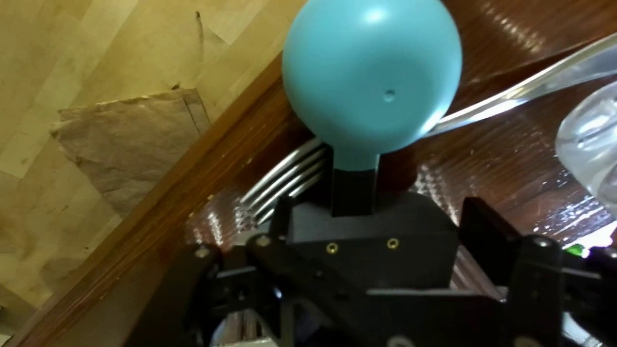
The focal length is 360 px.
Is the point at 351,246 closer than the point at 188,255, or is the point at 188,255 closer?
the point at 188,255

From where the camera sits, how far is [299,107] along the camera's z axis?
14.3cm

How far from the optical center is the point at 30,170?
14.19 inches

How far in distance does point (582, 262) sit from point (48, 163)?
16.76 inches

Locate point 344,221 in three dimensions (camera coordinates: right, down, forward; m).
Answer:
(0.018, 0.024, 0.181)

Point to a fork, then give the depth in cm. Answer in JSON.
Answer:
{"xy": [288, 178], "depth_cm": 17.8}

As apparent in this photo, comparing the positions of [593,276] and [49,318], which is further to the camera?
[49,318]

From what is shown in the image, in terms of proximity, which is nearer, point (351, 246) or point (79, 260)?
point (351, 246)

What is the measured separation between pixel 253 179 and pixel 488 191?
150 millimetres

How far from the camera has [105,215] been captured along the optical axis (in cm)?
41.6

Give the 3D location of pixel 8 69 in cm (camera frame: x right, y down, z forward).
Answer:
(-24.3, -8.4, 29.0)

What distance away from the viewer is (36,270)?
1.547 ft

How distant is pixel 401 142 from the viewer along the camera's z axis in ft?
0.461

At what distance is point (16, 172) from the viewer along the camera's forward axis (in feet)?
1.181

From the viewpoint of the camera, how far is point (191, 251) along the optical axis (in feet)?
0.359

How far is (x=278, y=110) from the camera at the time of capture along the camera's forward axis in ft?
0.564

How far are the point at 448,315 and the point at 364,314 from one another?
0.082ft
